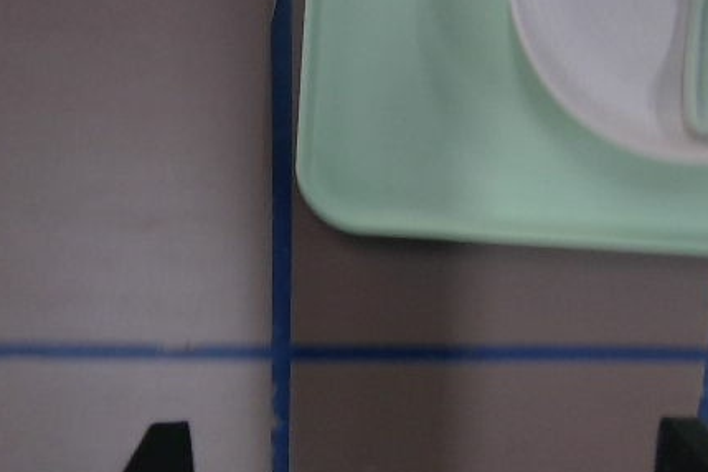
How should I move — left/right, up/down — so the gripper aims at the pale green tray at [431, 134], in millimeters? -> 15 mm to the right / 51 mm up
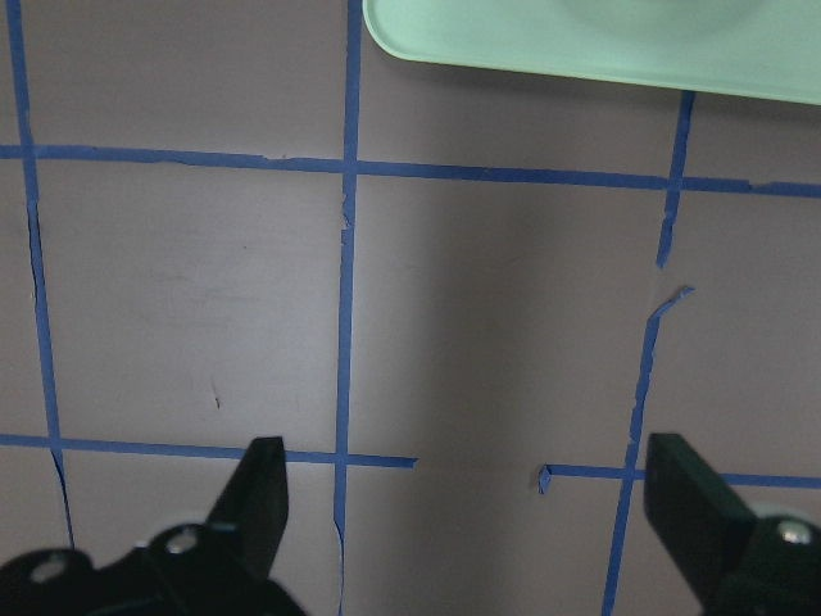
How should I move — left/right, up/down — so the gripper aims at the pale green tray at [748, 48], in millimeters? -> 207 mm to the right / 160 mm up
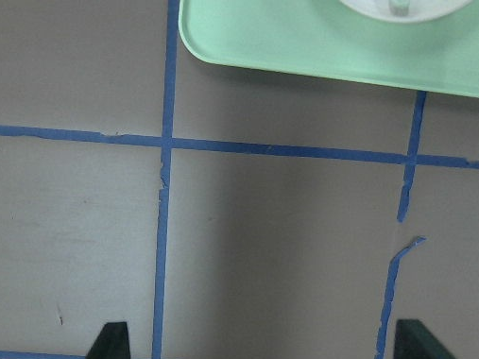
How should I move — left/right, up/down — so the gripper aims at the pale green tray at [465, 52], in millimeters? -> 199 mm to the right / 143 mm up
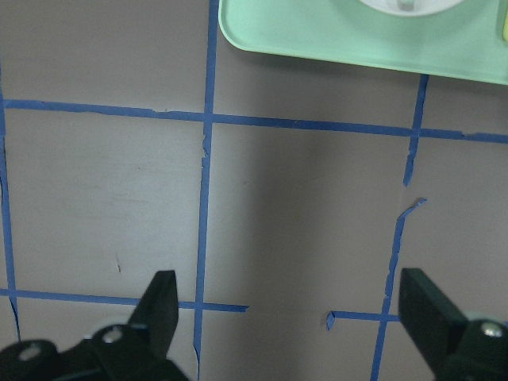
How should I move — left/right, up/down — so the gripper aims at the pale green tray at [457, 43], in millimeters? -> 195 mm to the right / 143 mm up
